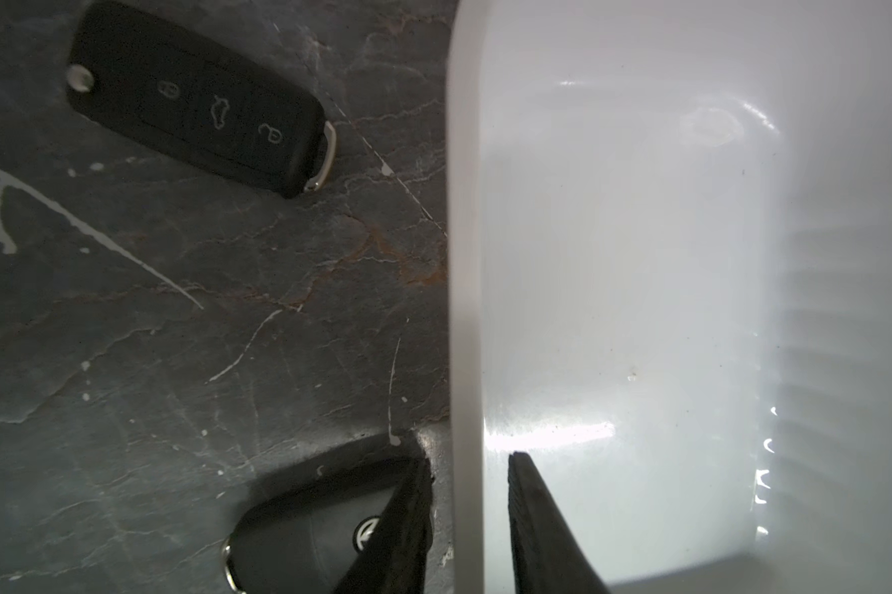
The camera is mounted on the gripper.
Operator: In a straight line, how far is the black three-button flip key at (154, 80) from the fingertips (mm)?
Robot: 137 mm
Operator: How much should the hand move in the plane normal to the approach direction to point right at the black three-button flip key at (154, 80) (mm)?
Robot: left 89 mm, up 94 mm
